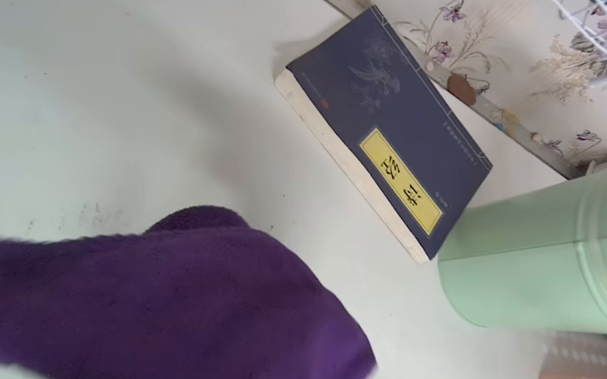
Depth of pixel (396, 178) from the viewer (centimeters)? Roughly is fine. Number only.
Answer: 33
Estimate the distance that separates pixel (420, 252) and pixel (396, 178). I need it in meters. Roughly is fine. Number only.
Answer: 0.06
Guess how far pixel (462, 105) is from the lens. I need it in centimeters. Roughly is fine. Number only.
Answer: 39
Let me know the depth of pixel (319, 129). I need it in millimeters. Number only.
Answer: 322
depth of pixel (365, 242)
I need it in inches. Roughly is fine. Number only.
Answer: 13
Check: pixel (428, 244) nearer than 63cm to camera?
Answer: yes
